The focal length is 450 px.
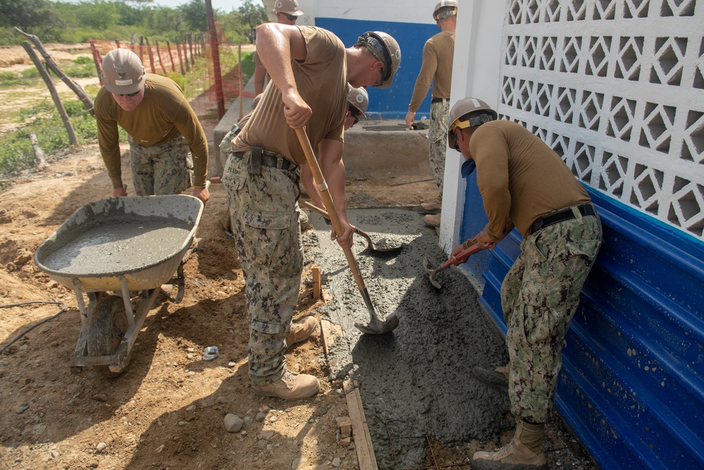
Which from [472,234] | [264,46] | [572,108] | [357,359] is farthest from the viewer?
[472,234]

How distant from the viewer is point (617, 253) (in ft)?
7.33

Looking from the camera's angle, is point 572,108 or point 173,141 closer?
point 572,108

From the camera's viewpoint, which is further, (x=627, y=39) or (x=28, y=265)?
(x=28, y=265)

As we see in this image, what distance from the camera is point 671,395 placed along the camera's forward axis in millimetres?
1957

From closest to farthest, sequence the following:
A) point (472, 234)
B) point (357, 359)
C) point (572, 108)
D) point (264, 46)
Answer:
point (264, 46) → point (572, 108) → point (357, 359) → point (472, 234)

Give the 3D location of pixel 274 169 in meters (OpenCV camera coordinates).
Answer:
(-0.42, -0.36, 2.45)

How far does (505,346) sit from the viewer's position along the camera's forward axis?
3.18 metres

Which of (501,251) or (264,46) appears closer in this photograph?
(264,46)

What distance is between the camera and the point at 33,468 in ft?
7.63

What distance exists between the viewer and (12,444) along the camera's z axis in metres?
2.46

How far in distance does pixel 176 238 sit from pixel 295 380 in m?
1.39

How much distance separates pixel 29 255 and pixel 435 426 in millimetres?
4172

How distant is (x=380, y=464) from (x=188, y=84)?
14050mm

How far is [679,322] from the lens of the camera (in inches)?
73.0

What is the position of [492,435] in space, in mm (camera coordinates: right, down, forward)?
(807, 1152, 2578)

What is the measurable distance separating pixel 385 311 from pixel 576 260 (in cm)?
175

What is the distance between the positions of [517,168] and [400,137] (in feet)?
16.7

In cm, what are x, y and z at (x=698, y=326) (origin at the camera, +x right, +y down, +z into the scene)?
(137, 36, 178)

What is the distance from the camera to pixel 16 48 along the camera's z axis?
84.4 feet

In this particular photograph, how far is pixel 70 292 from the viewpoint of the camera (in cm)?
398

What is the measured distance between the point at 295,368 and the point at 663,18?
2.78 m

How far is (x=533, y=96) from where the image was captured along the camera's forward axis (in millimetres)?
2938
